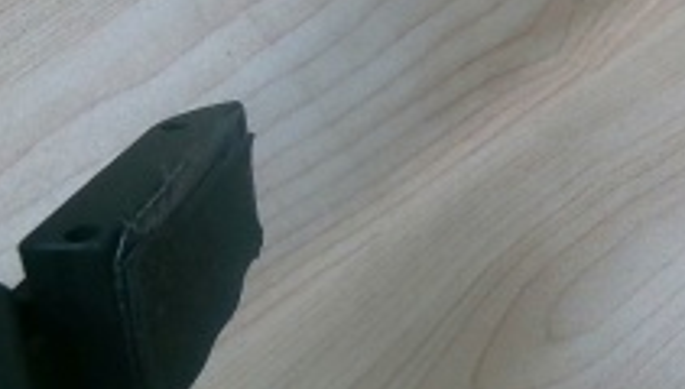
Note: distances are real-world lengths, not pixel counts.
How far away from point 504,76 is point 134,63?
0.094 metres

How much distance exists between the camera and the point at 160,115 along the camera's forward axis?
0.185 m

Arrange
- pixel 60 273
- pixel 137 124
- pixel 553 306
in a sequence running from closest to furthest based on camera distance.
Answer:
pixel 60 273 < pixel 553 306 < pixel 137 124

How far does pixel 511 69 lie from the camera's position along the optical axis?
0.174 meters

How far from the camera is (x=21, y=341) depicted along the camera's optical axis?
7.3 centimetres

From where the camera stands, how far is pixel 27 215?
18.6cm

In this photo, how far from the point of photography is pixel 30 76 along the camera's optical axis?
0.629 feet

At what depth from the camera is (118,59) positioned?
189mm

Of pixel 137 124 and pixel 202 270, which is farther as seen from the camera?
pixel 137 124

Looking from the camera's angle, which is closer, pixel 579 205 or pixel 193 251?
pixel 193 251

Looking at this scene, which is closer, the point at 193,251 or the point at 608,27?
the point at 193,251

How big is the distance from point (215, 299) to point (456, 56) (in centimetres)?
10.5

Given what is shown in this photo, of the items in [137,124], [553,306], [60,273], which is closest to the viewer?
[60,273]

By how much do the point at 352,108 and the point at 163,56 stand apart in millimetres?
50

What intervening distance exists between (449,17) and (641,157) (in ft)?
0.199

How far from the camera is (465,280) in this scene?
168mm

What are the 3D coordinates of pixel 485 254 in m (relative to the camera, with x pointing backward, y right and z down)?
(-0.169, 0.035, 0.015)

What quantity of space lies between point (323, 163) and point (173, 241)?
9.6 centimetres

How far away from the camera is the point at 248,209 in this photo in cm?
10.6

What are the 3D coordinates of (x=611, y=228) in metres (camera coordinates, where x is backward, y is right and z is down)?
(-0.165, 0.066, 0.009)

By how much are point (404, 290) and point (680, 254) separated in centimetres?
6.8

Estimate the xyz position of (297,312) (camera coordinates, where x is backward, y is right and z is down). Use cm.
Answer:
(-17.3, -1.0, 2.8)

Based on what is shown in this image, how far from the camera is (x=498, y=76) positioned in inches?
6.88
